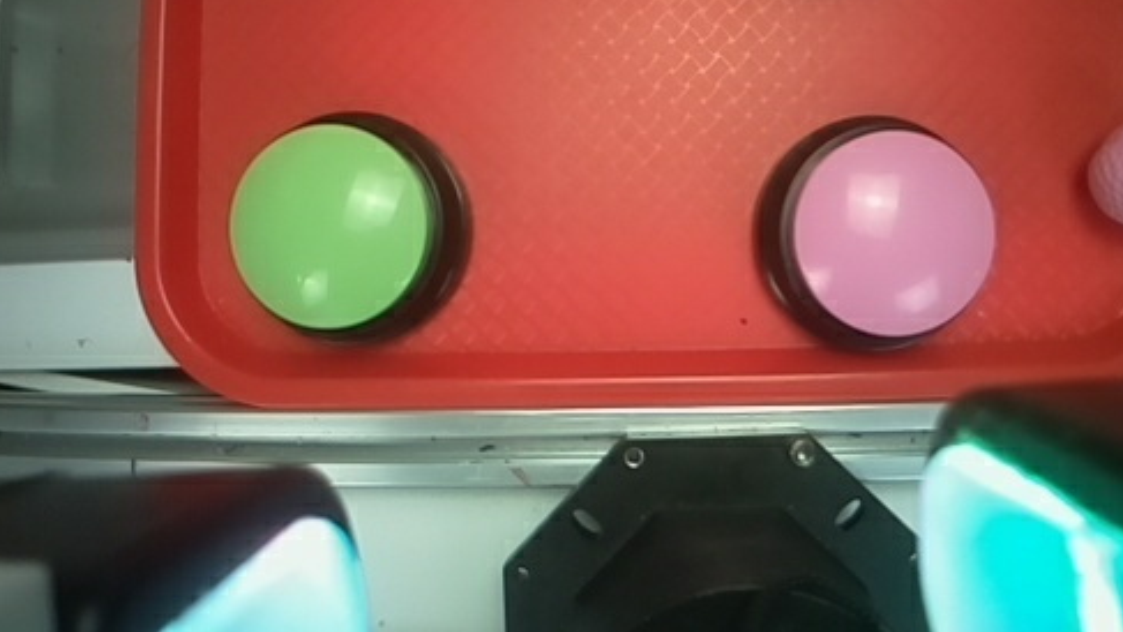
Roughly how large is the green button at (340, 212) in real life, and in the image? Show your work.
Actual size ≈ 6.8 cm
Edges: (267, 305), (392, 148)
Apparent size = √((392 - 267)² + (305 - 148)²) = 201 px
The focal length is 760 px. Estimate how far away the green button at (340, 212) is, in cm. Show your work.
Depth = focal length · actual size / apparent size = 760 · 6.8 / 201 = 25.7 cm
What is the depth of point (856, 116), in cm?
29.1
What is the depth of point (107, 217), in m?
0.290
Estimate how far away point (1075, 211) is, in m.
0.292
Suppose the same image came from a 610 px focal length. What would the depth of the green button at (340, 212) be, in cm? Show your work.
Depth = focal length · actual size / apparent size = 610 · 6.8 / 201 = 20.6 cm
